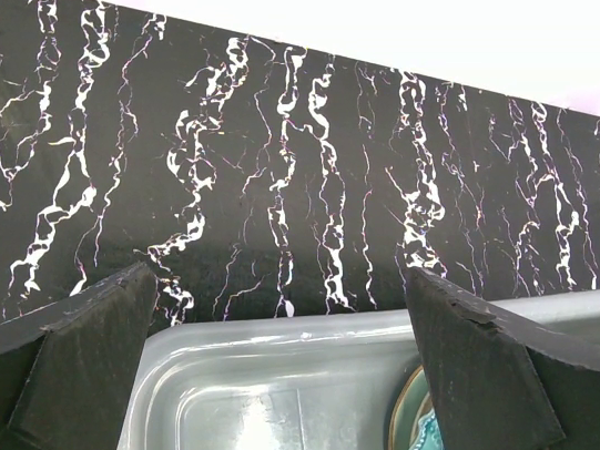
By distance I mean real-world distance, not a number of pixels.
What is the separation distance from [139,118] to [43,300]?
0.675 ft

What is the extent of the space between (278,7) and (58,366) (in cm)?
50.0

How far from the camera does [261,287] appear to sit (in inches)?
16.94

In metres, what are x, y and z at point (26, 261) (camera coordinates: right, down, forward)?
(-0.243, 0.032, 0.374)

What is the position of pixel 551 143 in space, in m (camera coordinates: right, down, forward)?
(0.364, -0.118, 0.630)

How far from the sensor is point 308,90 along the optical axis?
53.1 centimetres

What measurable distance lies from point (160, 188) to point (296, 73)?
0.228 meters

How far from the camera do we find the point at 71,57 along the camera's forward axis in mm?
452

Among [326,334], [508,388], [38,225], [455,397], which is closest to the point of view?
[508,388]

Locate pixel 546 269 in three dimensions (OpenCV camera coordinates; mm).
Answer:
(308, 56, 547)

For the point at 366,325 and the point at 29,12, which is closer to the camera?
the point at 366,325

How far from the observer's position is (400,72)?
588 mm

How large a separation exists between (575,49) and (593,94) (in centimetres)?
12.2

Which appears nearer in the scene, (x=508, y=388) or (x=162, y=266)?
(x=508, y=388)

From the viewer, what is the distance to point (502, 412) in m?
0.088

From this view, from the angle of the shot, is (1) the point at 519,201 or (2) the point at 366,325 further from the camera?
(1) the point at 519,201

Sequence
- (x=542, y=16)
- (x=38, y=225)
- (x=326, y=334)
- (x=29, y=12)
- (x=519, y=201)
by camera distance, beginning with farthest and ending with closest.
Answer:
1. (x=519, y=201)
2. (x=542, y=16)
3. (x=29, y=12)
4. (x=38, y=225)
5. (x=326, y=334)

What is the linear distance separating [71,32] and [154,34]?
0.088 m

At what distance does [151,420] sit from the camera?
23.5cm

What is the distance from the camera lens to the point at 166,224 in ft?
1.389

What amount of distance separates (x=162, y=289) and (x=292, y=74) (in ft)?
0.995

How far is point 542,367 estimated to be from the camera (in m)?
0.075

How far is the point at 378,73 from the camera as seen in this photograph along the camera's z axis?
575mm
